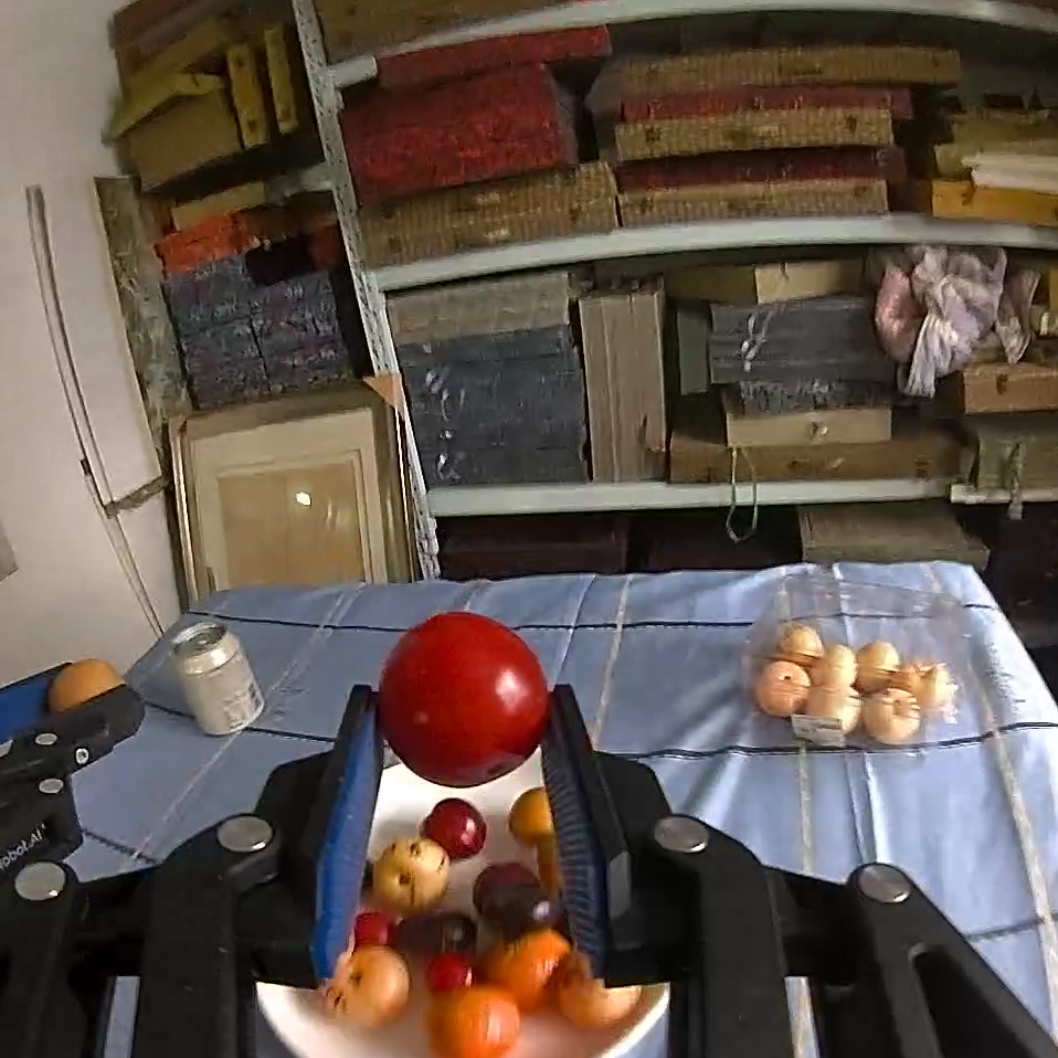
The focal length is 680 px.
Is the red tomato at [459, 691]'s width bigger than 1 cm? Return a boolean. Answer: true
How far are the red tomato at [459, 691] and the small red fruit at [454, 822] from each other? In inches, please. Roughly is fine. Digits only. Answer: 12
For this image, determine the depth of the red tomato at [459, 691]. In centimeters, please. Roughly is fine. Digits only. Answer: 11
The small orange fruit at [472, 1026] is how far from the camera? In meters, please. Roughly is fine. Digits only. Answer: 0.25
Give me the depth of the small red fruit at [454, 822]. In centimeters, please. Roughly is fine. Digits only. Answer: 39
